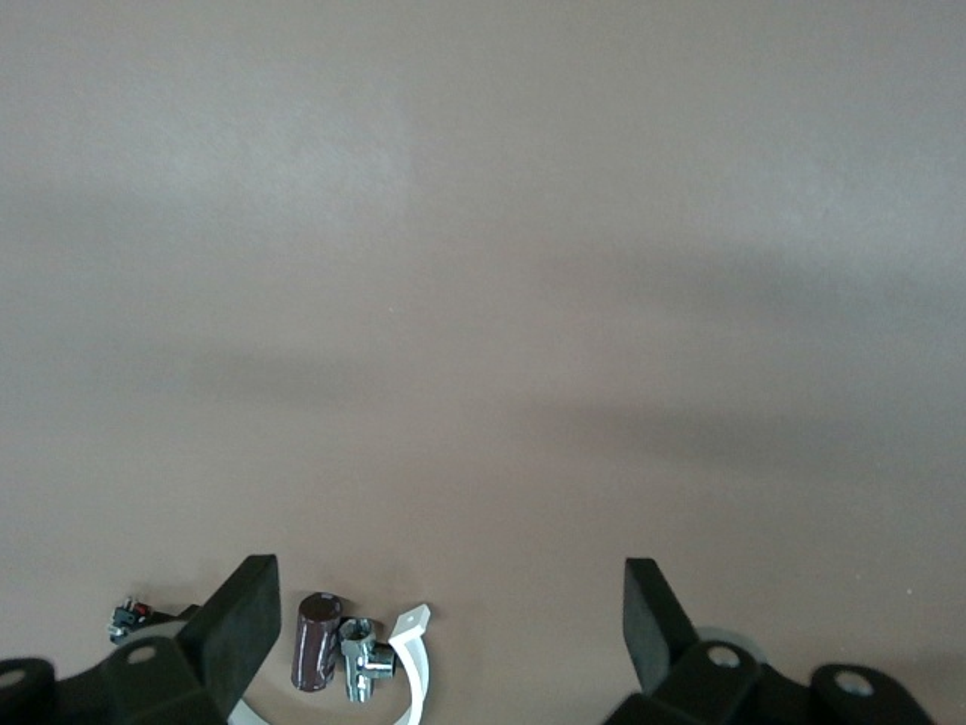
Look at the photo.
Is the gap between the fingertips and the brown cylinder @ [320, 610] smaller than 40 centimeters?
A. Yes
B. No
A.
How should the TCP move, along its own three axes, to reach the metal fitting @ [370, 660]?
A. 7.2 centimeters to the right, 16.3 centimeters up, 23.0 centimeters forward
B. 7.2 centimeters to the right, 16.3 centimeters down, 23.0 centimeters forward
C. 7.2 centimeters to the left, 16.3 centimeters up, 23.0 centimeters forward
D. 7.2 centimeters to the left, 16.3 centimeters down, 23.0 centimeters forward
D.
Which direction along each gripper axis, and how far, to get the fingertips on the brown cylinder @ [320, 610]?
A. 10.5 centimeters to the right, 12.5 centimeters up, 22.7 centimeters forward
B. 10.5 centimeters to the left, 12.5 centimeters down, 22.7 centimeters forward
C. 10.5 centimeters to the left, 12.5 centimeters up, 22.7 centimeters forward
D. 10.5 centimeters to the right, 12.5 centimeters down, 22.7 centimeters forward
B.
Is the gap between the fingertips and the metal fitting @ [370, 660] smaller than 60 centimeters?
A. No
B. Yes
B.
